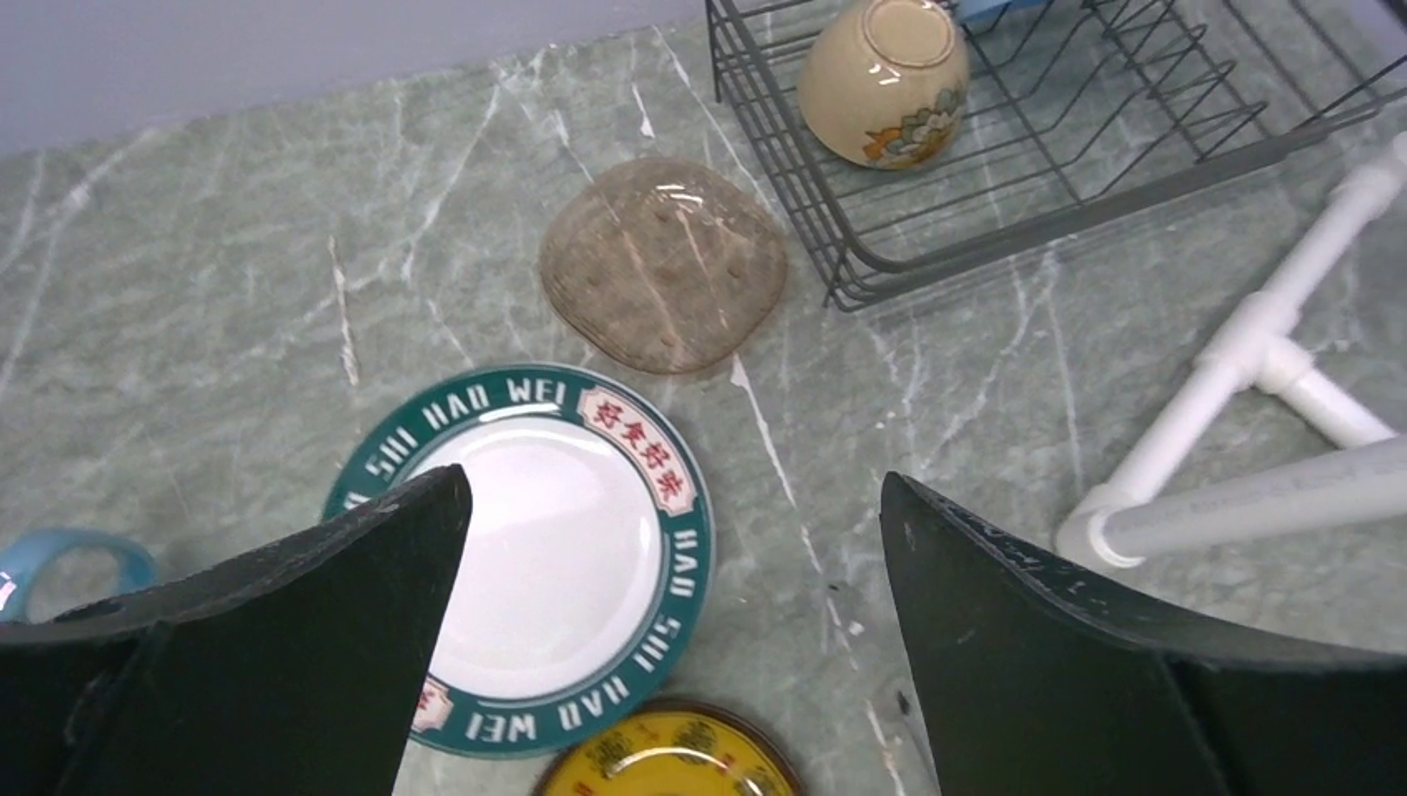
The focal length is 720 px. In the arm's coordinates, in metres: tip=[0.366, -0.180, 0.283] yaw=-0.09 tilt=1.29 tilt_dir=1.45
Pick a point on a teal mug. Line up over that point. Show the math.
Teal mug: pixel (45, 543)
Going straight down, the gripper lands at: (649, 615)
Offset right in the image ≈ -0.256 m
Offset up in the image ≈ 0.017 m
Image right, in the arm's axes = (cos(yaw), sin(yaw)) = (cos(-0.09), sin(-0.09)) = (0.996, -0.090)
Image up, in the arm's axes = (-sin(yaw), cos(yaw)) = (0.090, 0.996)
Move = offset right × image right + offset up × image up = -0.256 × (0.996, -0.090) + 0.017 × (0.090, 0.996) = (-0.253, 0.040) m
New position = tip + move = (0.366, -0.180) + (-0.253, 0.040) = (0.113, -0.140) m
Length of the move = √((-0.253)² + 0.040²) = 0.256 m
Already lined up (within 0.02 m)? 0.256 ≥ 0.02, so no
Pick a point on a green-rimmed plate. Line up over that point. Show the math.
Green-rimmed plate: pixel (588, 546)
Going straight down, the gripper lands at: (649, 615)
Offset right in the image ≈ -0.033 m
Offset up in the image ≈ 0.036 m
Image right, in the arm's axes = (cos(yaw), sin(yaw)) = (cos(-0.09), sin(-0.09)) = (0.996, -0.090)
Image up, in the arm's axes = (-sin(yaw), cos(yaw)) = (0.090, 0.996)
Move = offset right × image right + offset up × image up = -0.033 × (0.996, -0.090) + 0.036 × (0.090, 0.996) = (-0.030, 0.039) m
New position = tip + move = (0.366, -0.180) + (-0.030, 0.039) = (0.336, -0.141) m
Length of the move = √((-0.030)² + 0.039²) = 0.049 m
Already lined up (within 0.02 m)? 0.049 ≥ 0.02, so no
